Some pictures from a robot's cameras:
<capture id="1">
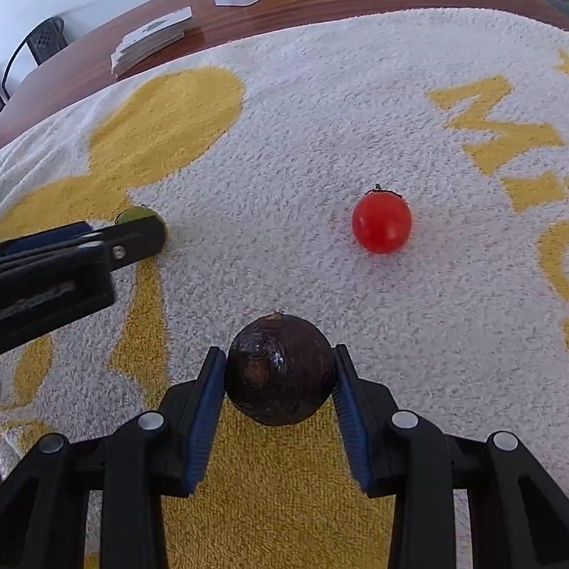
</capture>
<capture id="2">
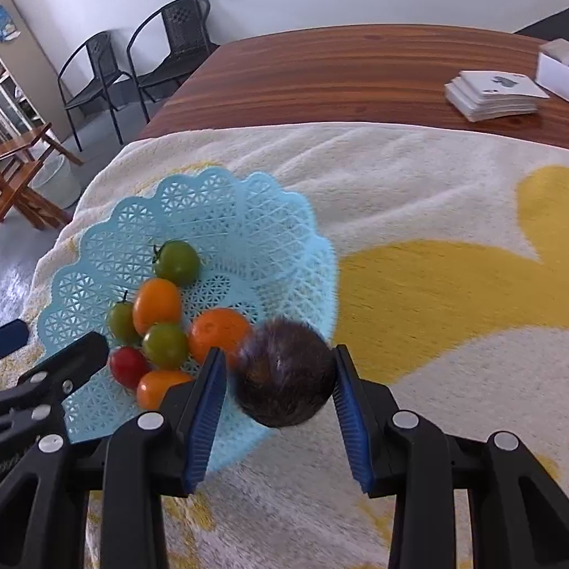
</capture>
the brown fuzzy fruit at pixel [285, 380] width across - 0.035 m
